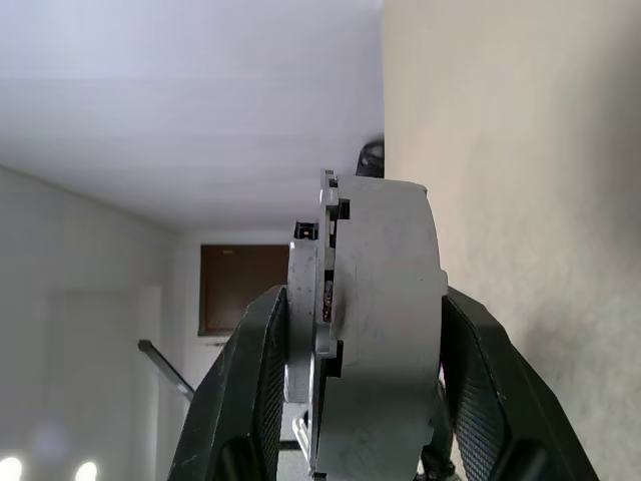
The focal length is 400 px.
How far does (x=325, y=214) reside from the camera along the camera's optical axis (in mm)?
95

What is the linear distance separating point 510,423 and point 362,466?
1.53 inches

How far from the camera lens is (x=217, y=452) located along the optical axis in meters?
0.058

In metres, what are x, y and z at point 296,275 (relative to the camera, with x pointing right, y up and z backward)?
(-0.005, -0.009, -0.096)

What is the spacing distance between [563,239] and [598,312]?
0.132 ft

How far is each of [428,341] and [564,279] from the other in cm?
15.0

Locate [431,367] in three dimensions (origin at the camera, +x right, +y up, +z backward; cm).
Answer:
(2.3, -2.6, -7.9)

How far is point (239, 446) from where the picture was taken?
6.0 centimetres

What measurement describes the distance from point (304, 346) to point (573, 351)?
0.514 feet

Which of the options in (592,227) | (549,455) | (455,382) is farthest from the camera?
(592,227)

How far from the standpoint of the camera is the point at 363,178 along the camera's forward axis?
0.336 feet

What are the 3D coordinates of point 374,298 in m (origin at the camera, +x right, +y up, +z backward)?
(0.012, -0.012, -0.082)

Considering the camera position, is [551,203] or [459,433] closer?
[459,433]

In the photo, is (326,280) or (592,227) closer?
(326,280)

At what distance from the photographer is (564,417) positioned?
6.5 cm

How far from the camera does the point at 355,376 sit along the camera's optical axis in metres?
0.079

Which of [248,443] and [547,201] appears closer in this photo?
[248,443]

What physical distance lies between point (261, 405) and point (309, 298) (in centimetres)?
3.0

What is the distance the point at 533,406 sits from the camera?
64mm

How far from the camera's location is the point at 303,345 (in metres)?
0.089

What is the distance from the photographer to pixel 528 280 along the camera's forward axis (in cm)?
22.3

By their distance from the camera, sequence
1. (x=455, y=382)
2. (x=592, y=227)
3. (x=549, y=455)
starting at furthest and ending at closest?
(x=592, y=227), (x=455, y=382), (x=549, y=455)

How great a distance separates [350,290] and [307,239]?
23 millimetres
